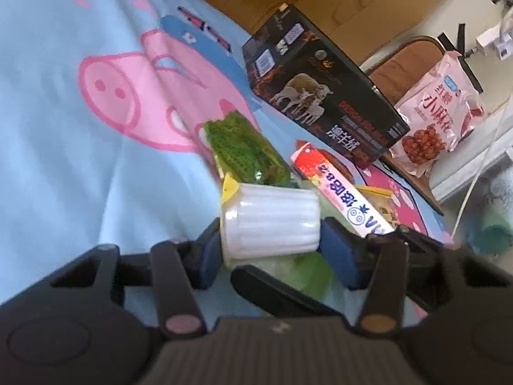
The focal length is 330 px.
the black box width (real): 8 cm.
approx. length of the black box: 22 cm.
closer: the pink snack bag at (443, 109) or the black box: The black box.
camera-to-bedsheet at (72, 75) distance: 15 cm.
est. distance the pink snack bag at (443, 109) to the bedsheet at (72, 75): 57 cm.
